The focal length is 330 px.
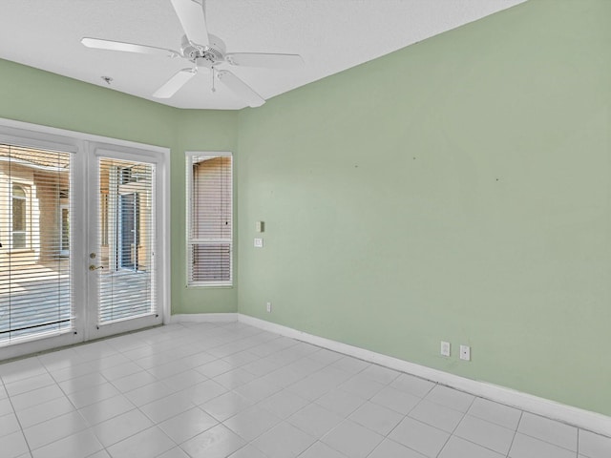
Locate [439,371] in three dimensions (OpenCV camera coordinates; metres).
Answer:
(1.14, 1.21, 2.78)

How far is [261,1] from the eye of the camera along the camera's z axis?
2.29 meters

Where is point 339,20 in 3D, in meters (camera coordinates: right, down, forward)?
(0.26, -1.59, 2.51)

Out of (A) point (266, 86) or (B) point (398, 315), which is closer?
(B) point (398, 315)

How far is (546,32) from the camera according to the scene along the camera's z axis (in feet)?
7.48

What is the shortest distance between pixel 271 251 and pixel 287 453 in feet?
8.11

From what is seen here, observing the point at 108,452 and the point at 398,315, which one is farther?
the point at 398,315

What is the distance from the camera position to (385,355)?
3.11 meters

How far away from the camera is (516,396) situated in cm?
242

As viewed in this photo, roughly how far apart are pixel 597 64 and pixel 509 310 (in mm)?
1742

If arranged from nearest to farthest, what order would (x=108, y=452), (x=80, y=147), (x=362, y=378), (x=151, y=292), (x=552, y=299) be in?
(x=108, y=452) → (x=552, y=299) → (x=362, y=378) → (x=80, y=147) → (x=151, y=292)

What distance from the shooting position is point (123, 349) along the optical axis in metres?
3.53

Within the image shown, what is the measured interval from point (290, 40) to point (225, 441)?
3025 mm

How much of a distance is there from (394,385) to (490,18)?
301 centimetres

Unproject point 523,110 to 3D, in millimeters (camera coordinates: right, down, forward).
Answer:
(1578, -860, 2371)

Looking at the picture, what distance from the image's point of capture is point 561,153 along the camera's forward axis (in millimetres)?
2232

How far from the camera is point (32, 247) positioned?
10.8 feet

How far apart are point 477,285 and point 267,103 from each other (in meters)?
3.16

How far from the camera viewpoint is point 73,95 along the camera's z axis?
356 cm

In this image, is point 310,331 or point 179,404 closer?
point 179,404

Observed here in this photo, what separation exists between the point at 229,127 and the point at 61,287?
9.03 ft

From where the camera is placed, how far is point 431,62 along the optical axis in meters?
2.80

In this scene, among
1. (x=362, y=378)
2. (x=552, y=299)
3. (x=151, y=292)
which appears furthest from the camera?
(x=151, y=292)
